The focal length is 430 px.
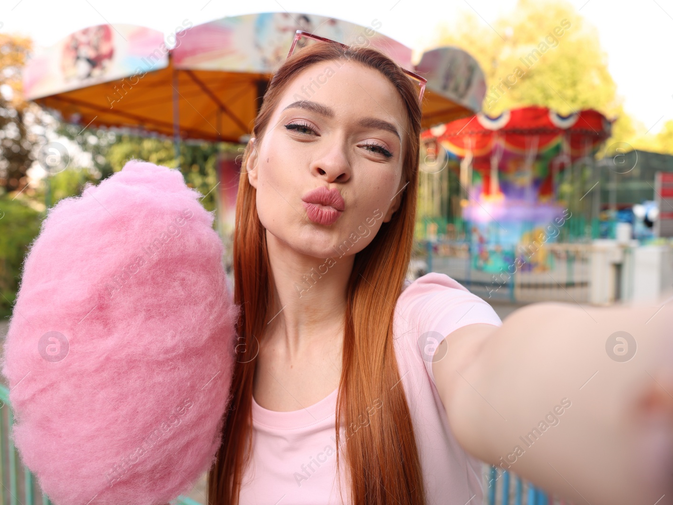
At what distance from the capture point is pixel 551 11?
1685 centimetres

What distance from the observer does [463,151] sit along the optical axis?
11.4 meters

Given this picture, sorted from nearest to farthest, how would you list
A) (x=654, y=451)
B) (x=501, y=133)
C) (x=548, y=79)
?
(x=654, y=451), (x=501, y=133), (x=548, y=79)

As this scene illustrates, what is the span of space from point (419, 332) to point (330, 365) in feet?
0.85

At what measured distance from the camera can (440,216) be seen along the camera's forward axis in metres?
14.0

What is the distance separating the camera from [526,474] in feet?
1.49

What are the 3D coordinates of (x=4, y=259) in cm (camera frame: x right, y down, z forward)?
(-552, 12, 723)

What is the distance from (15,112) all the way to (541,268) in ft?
41.7

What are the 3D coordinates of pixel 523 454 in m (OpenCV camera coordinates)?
(0.19, 0.21, 0.45)

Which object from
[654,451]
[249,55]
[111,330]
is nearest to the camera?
[654,451]

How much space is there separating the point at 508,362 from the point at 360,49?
844mm

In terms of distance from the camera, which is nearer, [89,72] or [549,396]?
[549,396]

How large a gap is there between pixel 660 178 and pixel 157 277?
9490 millimetres

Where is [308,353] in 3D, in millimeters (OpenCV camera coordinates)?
(-72, 260, 1120)

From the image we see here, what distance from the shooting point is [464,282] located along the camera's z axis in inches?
320

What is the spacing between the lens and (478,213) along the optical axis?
41.6 feet

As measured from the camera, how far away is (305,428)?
3.21 ft

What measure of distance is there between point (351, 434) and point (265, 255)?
21.4 inches

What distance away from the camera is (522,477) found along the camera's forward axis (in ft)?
1.49

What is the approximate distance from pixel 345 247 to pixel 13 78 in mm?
12768

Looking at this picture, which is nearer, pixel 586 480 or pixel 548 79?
pixel 586 480

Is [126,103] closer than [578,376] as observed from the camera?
No

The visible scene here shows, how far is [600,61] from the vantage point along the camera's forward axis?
16.3m
